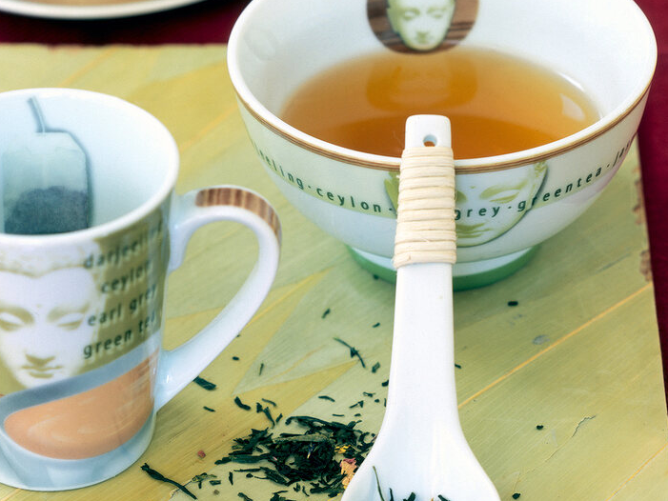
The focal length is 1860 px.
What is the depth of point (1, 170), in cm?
49.5
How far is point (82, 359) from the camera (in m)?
0.468
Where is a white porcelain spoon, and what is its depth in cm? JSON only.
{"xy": [421, 400], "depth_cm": 48.0}
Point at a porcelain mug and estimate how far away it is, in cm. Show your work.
Position in the image: (59, 287)
Endpoints: (53, 89), (71, 488)
Span in pixels = √((71 - 53)² + (488 - 89)²) = 399 px
True span ≈ 10.3 cm
Distance from the camera = focal length · true span / span in pixels = 1860 · 10.3 / 399 = 48.0 cm
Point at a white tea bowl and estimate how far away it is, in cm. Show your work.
Position in the image: (466, 15)
Endpoints: (231, 78), (645, 93)
Span in pixels = √((645 - 231)² + (93 - 78)²) = 414 px
True span ≈ 12.3 cm
Distance from the camera = focal length · true span / span in pixels = 1860 · 12.3 / 414 = 55.3 cm
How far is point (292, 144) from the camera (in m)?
0.503
